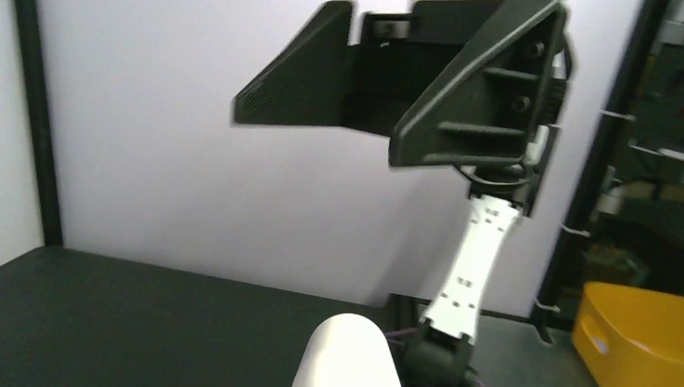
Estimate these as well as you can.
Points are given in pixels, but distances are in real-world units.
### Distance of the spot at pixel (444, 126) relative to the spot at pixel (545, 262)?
730 millimeters

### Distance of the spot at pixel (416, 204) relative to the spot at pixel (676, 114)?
445 millimeters

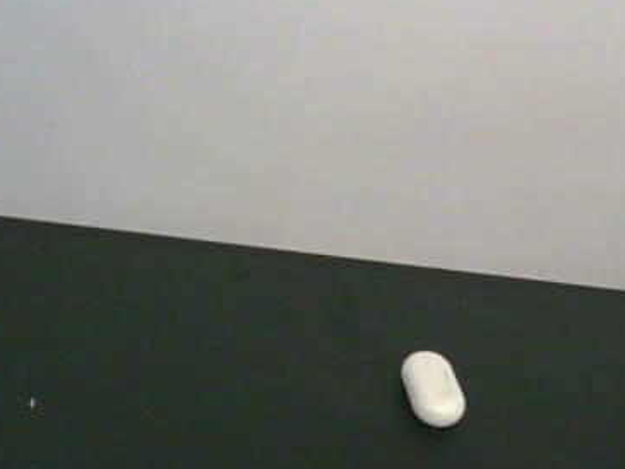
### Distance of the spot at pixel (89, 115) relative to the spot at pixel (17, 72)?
55 millimeters

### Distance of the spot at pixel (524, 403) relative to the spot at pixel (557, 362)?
68 millimeters

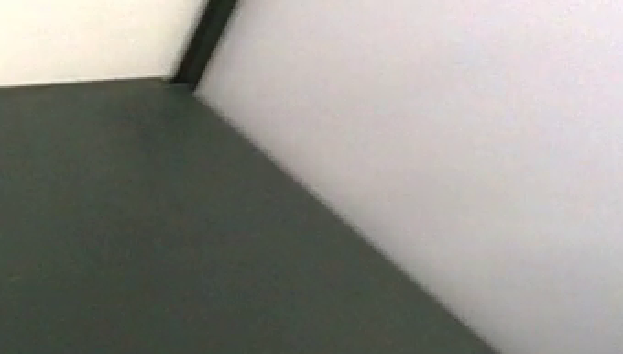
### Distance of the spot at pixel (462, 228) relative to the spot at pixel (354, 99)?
179 millimeters

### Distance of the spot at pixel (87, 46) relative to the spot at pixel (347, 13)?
279 millimeters

